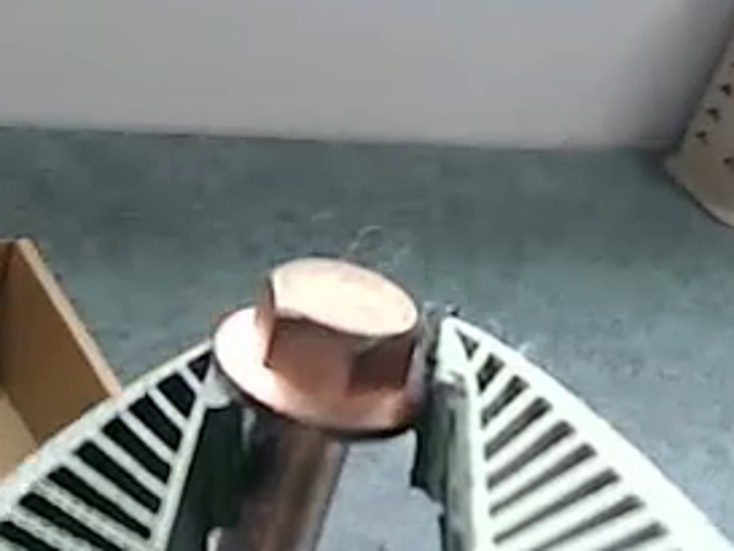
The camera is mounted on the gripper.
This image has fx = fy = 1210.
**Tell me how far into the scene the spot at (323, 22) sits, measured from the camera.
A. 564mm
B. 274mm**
A

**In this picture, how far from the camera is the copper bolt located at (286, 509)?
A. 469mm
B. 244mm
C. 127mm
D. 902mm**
C

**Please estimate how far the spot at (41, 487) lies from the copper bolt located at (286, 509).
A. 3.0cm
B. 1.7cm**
A

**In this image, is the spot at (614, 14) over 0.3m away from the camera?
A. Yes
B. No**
A

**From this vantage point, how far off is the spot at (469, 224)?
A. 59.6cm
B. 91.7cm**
A

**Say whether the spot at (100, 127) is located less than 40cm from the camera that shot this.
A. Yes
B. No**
B

